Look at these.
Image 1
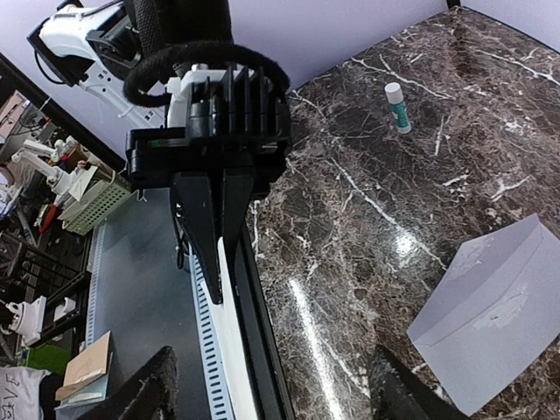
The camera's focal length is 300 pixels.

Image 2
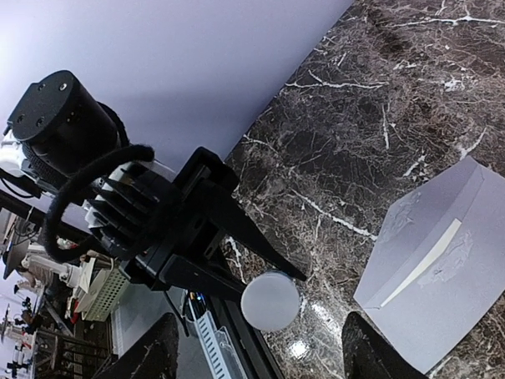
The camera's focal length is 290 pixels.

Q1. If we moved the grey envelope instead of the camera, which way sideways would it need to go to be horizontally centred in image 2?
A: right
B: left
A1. B

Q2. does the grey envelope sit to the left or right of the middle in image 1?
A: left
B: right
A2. B

